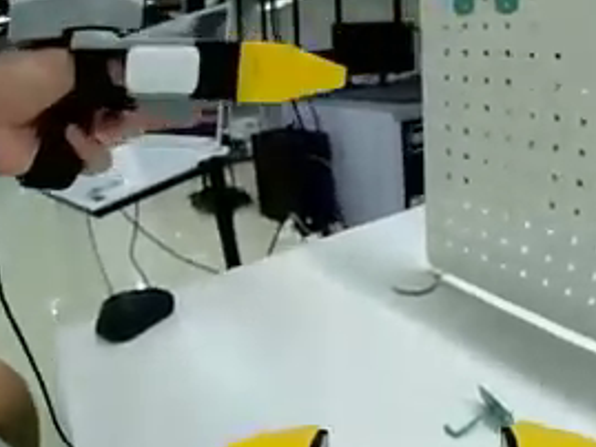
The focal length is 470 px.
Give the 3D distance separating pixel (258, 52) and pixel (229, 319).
~35.6 centimeters
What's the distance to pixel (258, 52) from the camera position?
Around 19.9 centimeters.
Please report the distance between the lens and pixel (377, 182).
I'd estimate 247.1 centimeters.
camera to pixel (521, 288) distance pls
About 41.5 centimeters.
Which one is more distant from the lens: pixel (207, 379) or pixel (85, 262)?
Pixel (85, 262) is the more distant one.
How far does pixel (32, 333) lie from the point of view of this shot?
About 199.0 centimeters from the camera.
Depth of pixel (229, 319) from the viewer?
Its depth is about 50.2 centimeters.
